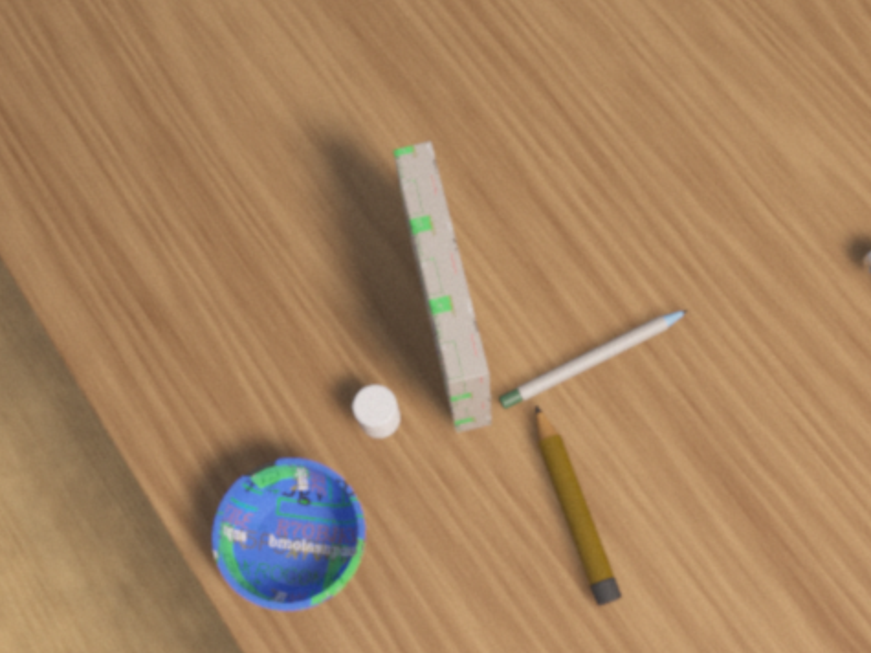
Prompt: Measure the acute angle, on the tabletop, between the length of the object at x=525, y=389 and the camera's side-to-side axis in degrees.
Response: 26

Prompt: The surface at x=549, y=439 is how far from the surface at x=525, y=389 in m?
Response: 0.041

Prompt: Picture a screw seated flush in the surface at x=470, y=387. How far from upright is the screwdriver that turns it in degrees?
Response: 89

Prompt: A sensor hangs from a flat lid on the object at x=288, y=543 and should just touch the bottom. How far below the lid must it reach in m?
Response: 0.036

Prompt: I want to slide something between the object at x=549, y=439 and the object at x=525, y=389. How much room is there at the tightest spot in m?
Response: 0.008

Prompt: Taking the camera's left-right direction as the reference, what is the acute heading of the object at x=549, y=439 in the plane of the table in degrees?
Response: 72

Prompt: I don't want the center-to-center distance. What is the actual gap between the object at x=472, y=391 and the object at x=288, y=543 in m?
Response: 0.082

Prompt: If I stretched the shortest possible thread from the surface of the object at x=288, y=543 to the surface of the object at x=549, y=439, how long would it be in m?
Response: 0.128

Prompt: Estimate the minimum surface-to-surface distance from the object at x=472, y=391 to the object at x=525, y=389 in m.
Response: 0.009

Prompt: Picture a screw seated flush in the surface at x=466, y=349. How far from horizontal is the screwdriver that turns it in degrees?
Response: 90

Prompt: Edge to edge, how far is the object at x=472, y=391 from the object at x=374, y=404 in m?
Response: 0.036

